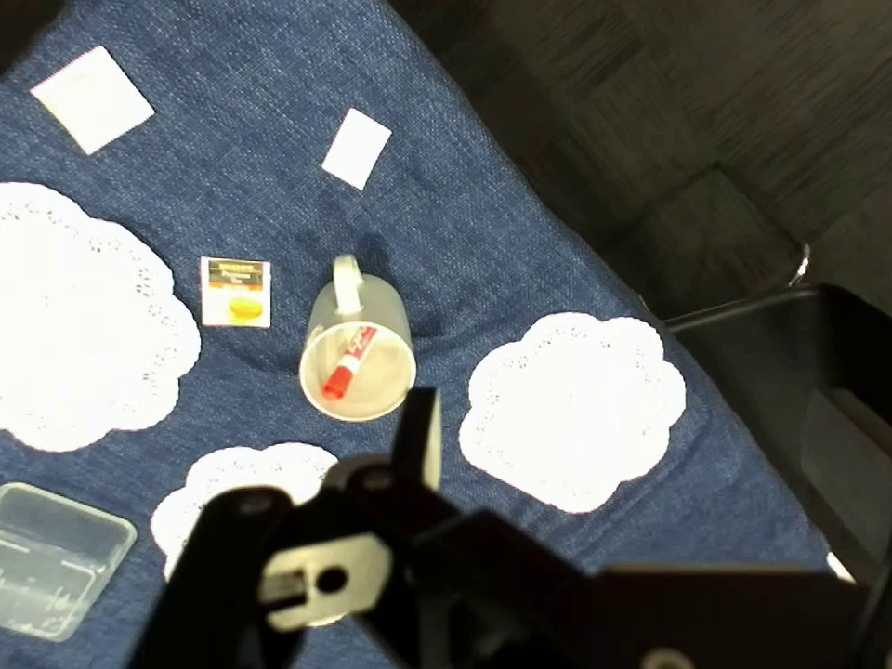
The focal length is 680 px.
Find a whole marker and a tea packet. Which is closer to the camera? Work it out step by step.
Whole marker: pixel (347, 365), depth ≈ 53.6 cm
Tea packet: pixel (236, 294), depth ≈ 61.3 cm
Compare the depths: 53.6 < 61.3
Closer: whole marker
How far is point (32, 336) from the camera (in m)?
0.598
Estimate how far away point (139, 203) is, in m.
0.564
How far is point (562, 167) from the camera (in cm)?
142.9
